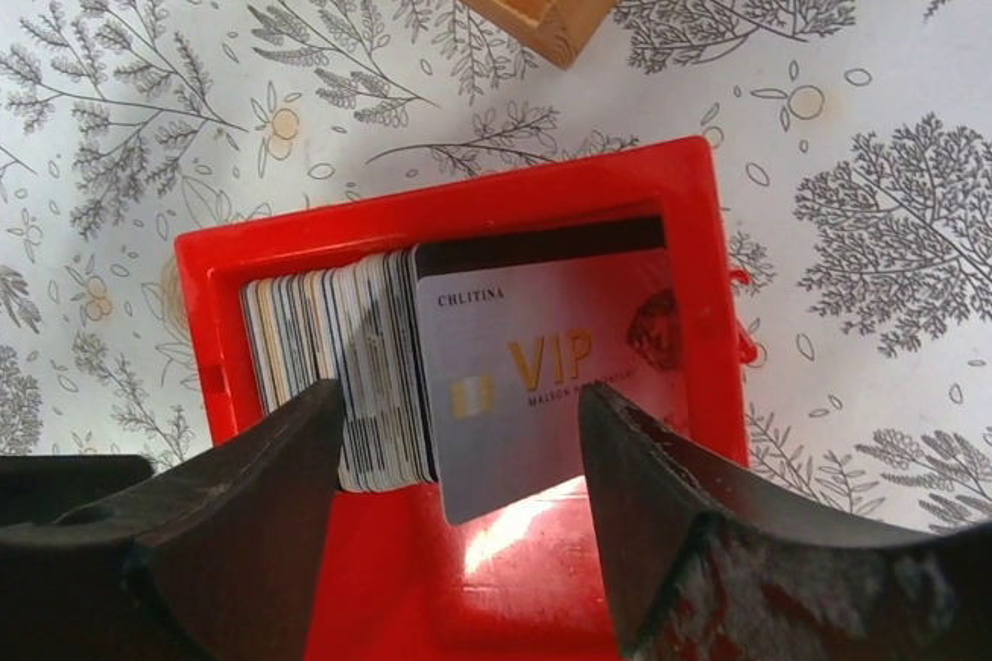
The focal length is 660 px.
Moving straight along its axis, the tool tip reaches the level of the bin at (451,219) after 2 cm.
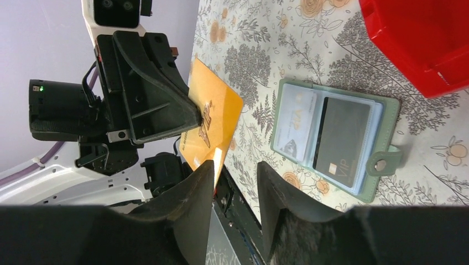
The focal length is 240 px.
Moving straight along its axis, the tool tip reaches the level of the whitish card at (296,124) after 12 cm.
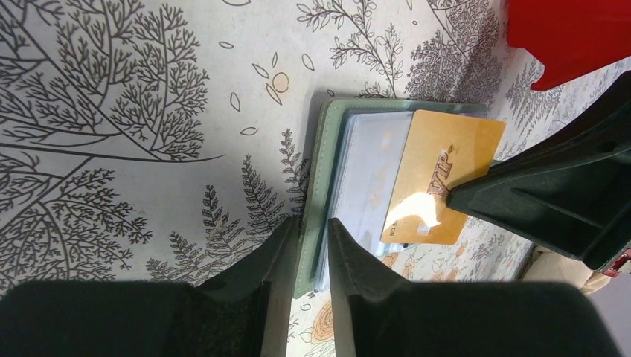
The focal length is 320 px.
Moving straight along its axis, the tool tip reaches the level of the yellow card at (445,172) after 4 cm.
